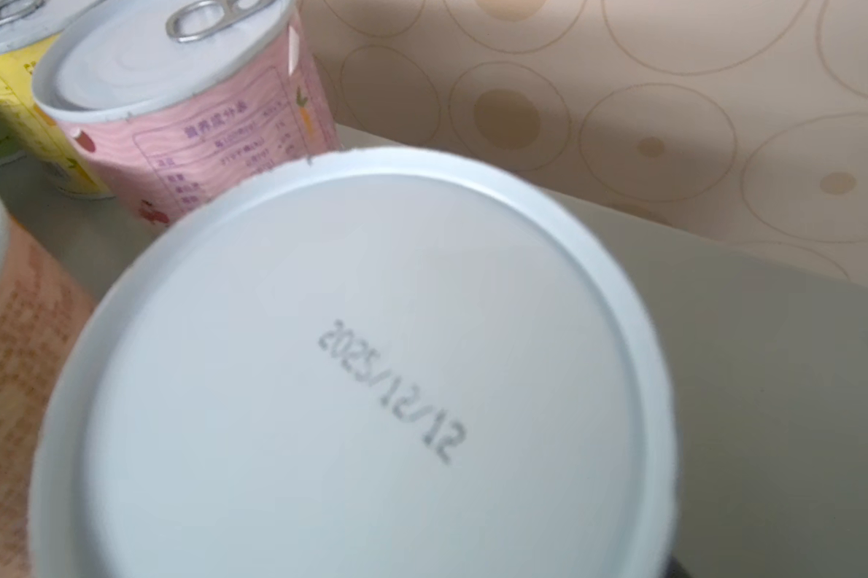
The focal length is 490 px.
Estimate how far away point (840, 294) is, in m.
0.122
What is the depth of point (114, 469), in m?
0.064
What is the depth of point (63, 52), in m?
0.144
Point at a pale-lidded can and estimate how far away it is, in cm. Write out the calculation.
Pixel: (180, 87)
Edges: (72, 140), (304, 36)
Span in pixels = sqrt((304 - 72)^2 + (140 - 36)^2) = 254 px
Physical span ≈ 6.3 cm
Distance = focal length * physical span / span in pixels = 490 * 6.3 / 254 = 12.2 cm
